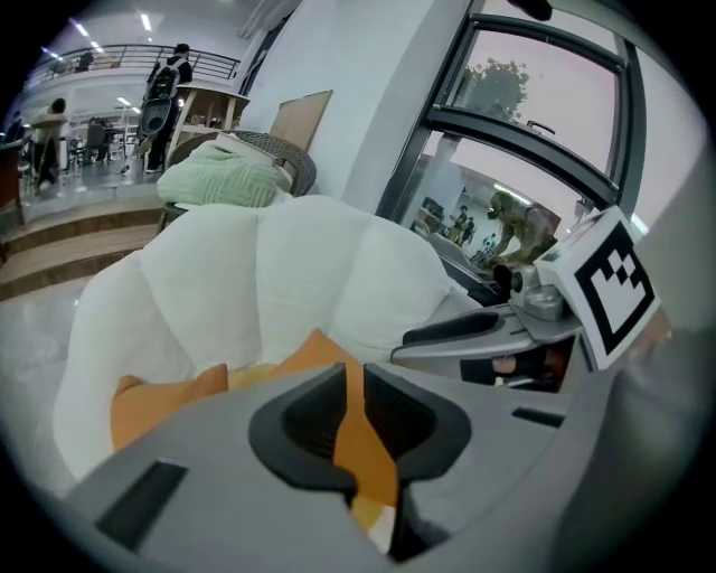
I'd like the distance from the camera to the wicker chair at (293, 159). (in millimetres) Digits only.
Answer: 599
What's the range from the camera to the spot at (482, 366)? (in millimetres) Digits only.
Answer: 87
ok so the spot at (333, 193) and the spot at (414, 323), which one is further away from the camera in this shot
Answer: spot at (333, 193)
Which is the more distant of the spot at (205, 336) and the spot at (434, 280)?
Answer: spot at (434, 280)
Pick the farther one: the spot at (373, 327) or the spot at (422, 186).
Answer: spot at (422, 186)
